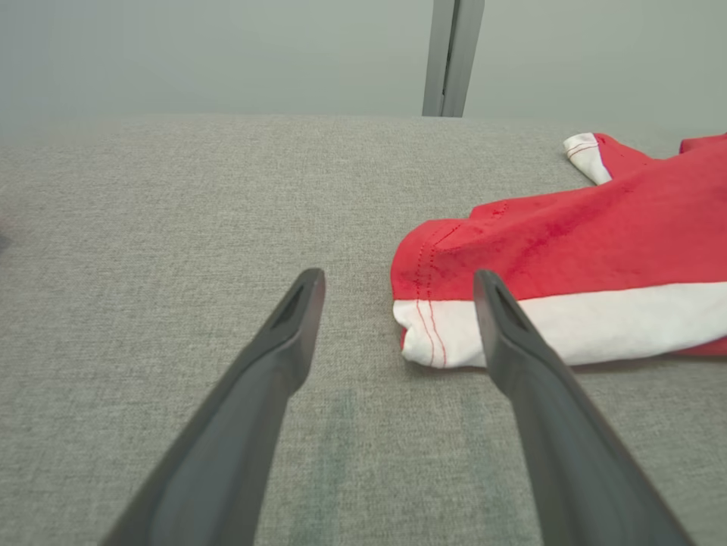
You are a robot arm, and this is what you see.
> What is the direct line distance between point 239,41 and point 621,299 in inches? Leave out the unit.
23.4
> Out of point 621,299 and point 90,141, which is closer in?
point 621,299
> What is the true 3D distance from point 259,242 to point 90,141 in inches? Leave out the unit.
7.9
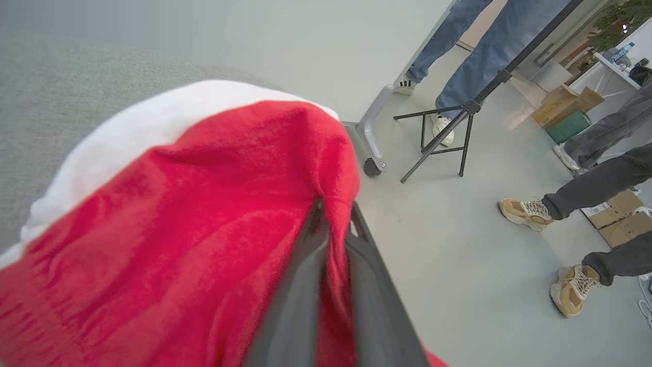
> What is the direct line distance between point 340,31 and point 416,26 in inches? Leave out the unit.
8.2
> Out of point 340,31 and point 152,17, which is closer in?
point 152,17
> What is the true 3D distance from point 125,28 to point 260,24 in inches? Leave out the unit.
9.2
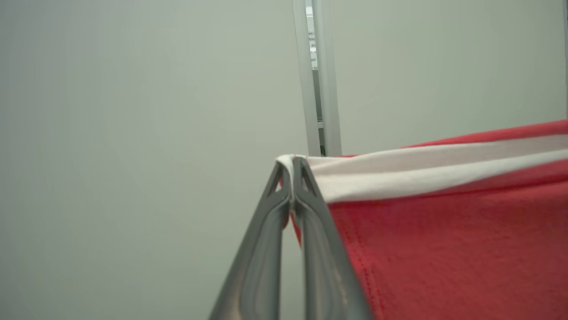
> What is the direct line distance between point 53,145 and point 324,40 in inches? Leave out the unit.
24.7
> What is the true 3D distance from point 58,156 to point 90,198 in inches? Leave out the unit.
4.2
